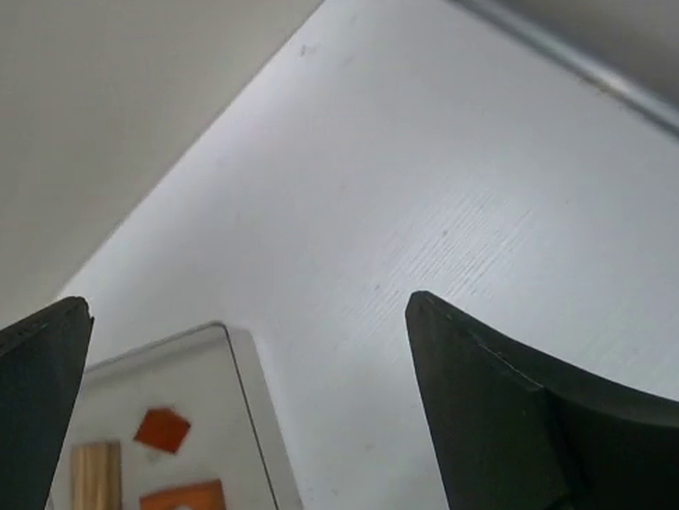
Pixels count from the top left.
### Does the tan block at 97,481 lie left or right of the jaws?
Left.

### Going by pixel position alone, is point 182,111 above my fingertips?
Yes.

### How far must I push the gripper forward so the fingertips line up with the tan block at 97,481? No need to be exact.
5 centimetres.

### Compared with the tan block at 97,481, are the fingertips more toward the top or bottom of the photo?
Top.

